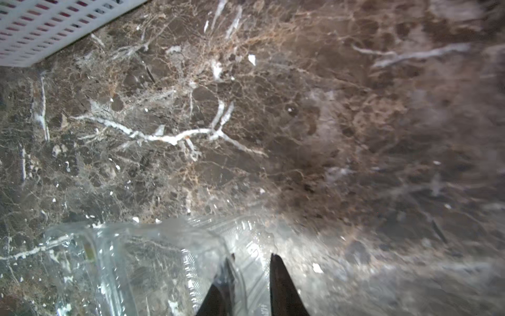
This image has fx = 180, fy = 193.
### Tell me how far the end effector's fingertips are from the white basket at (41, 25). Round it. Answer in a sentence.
From the end effector fingertips to the white basket at (41, 25) it is 26 centimeters.

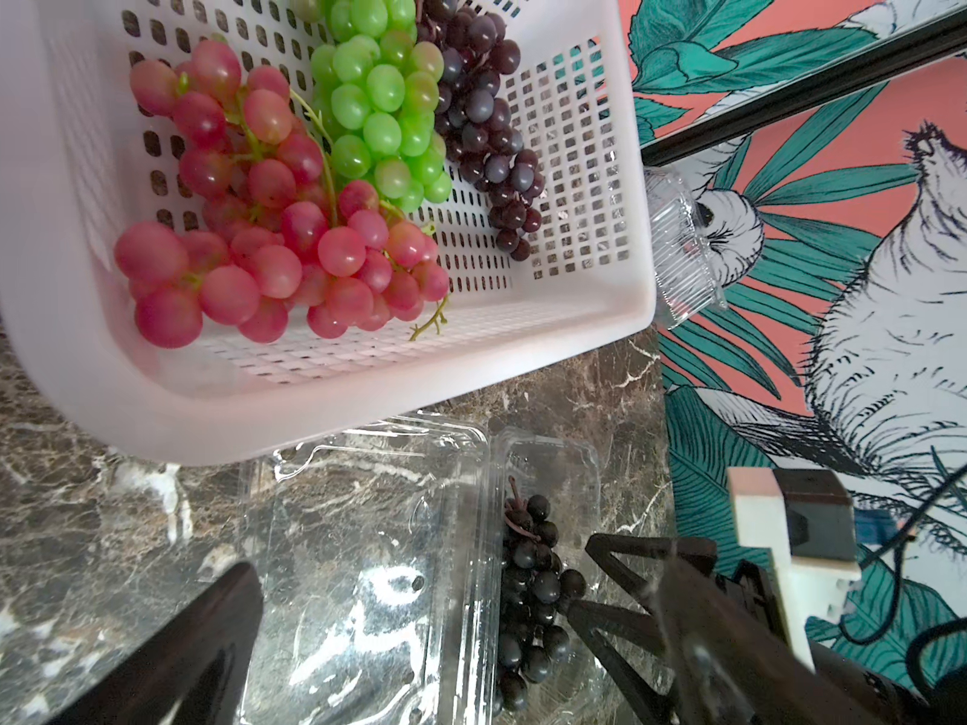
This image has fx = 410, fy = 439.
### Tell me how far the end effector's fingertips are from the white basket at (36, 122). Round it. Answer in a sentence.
From the end effector fingertips to the white basket at (36, 122) it is 12 centimeters.

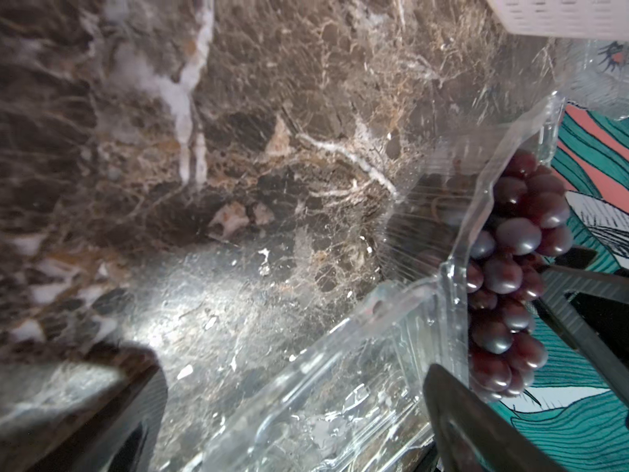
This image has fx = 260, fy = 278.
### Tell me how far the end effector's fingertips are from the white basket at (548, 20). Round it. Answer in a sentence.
From the end effector fingertips to the white basket at (548, 20) it is 26 centimeters.

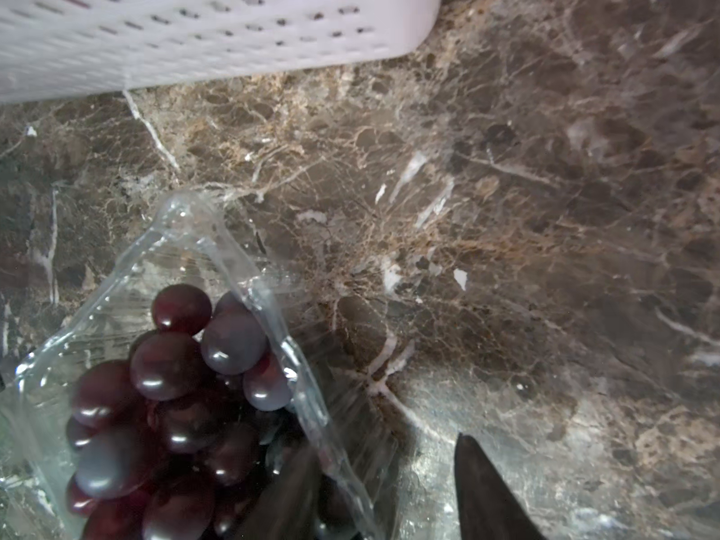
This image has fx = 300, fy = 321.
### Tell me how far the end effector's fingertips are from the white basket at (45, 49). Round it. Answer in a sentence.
From the end effector fingertips to the white basket at (45, 49) it is 18 centimeters.

